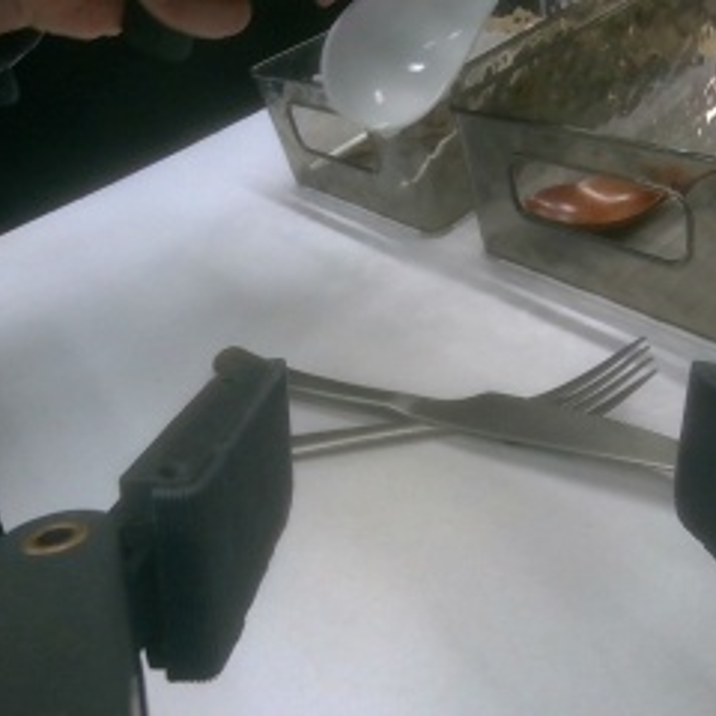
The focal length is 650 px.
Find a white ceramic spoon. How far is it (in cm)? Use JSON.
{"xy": [398, 40], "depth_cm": 22.0}
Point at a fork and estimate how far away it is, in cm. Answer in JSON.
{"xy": [595, 392], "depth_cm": 24.2}
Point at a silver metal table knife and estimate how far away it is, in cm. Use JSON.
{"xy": [499, 416], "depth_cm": 23.1}
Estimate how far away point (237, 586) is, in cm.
7.6
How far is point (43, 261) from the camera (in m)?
0.44
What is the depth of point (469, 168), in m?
0.29
